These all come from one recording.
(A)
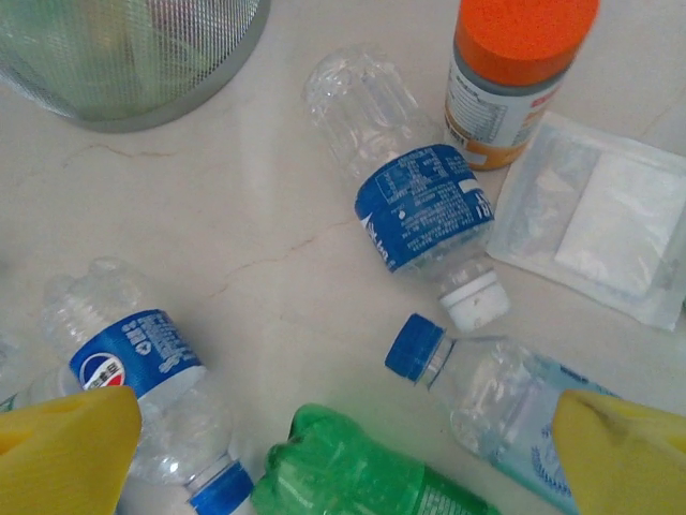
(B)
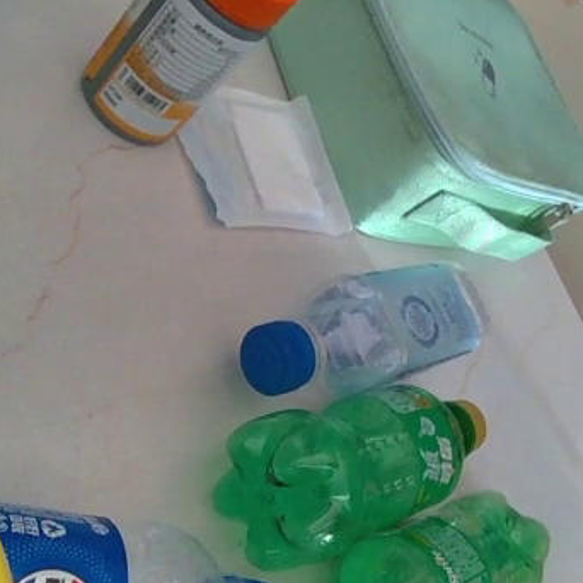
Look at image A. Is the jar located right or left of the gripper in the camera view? right
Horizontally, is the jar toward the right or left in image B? left
